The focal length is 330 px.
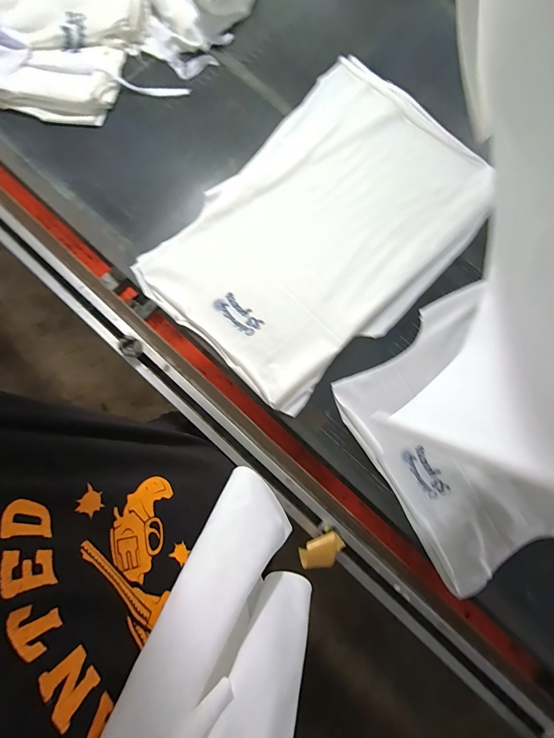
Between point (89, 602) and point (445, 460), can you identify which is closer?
point (89, 602)

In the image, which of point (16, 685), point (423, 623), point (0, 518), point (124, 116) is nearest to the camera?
point (16, 685)

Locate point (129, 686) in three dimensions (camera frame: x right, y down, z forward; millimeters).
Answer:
(-83, 180, 189)

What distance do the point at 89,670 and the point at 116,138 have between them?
3.148ft

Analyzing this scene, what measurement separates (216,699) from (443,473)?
58.6 cm

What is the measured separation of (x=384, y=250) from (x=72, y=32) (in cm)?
86.2

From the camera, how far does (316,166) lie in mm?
763

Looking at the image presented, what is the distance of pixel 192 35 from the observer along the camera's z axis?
0.787 m

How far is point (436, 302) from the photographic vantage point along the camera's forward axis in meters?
0.731

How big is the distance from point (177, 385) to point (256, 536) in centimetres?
39.3

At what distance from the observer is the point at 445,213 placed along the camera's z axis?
76.4cm

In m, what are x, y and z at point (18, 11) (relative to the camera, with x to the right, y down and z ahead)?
(-0.571, -0.791, 0.739)

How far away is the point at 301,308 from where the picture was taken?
27.86 inches

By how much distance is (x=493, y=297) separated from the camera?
1.587 feet

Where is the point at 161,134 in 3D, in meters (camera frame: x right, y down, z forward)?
(-0.265, -0.538, 0.767)

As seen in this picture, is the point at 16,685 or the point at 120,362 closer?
the point at 16,685

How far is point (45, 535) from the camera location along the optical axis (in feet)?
0.681

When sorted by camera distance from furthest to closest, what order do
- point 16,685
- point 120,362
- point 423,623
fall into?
point 120,362, point 423,623, point 16,685

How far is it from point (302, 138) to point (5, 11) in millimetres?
697

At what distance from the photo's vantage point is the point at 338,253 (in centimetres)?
73.7

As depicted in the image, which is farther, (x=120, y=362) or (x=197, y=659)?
(x=120, y=362)

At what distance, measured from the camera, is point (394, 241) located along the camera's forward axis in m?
0.747

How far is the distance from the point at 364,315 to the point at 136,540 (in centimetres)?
58.3
